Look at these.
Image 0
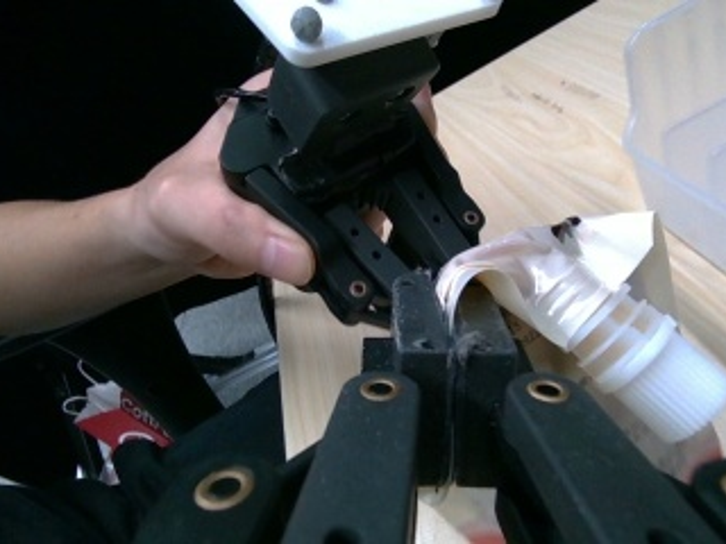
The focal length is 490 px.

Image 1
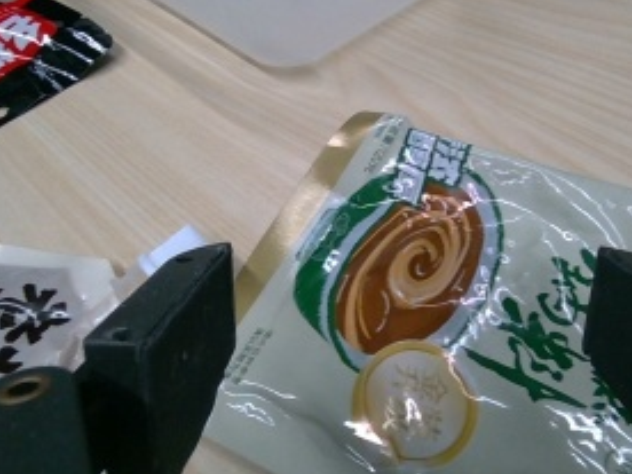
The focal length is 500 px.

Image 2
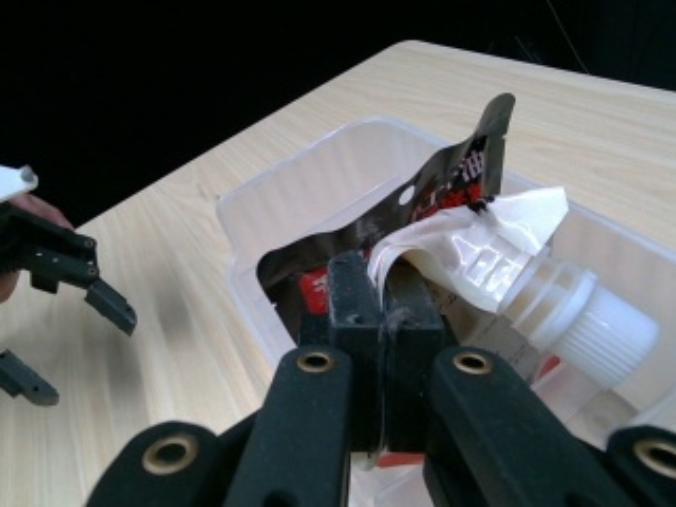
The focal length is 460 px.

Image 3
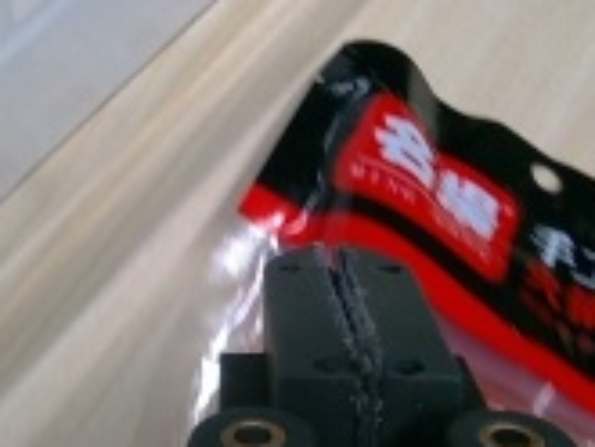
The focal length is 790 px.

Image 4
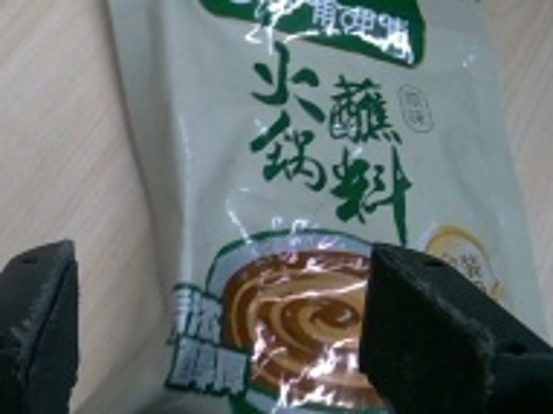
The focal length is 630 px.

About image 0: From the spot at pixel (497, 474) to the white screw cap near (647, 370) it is 4 centimeters.
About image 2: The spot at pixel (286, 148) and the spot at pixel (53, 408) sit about 33 centimeters from each other.
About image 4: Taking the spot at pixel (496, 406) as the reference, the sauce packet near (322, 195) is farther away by 9 centimeters.
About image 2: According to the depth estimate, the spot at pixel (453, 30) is 127 centimeters from the camera.
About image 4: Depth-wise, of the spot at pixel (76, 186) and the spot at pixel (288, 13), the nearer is the spot at pixel (76, 186).
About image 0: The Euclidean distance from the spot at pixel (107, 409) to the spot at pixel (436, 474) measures 119 centimeters.
